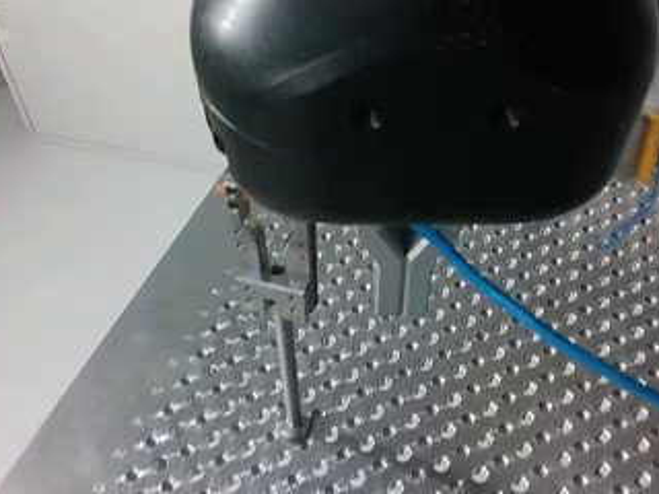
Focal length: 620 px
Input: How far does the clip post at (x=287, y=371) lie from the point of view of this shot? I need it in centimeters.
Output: 29.9 centimeters
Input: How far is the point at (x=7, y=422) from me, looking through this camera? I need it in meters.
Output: 1.166 meters
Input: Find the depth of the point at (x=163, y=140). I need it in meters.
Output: 1.617 meters
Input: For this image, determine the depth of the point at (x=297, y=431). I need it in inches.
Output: 13.1 inches
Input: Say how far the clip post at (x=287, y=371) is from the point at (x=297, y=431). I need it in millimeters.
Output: 51 millimeters
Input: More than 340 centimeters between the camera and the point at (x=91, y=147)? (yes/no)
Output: no
